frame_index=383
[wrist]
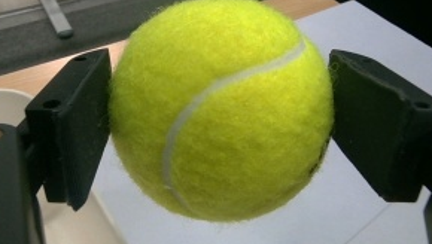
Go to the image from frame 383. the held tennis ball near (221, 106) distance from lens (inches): 3
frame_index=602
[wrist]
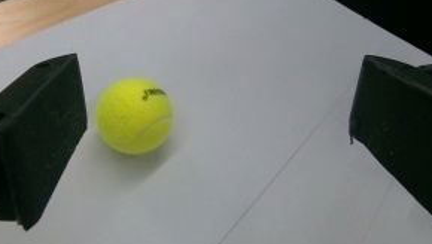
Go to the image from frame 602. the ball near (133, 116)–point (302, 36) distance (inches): 13
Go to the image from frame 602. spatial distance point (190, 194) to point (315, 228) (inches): 5
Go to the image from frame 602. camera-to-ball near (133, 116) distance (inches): 10
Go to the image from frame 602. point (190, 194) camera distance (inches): 11
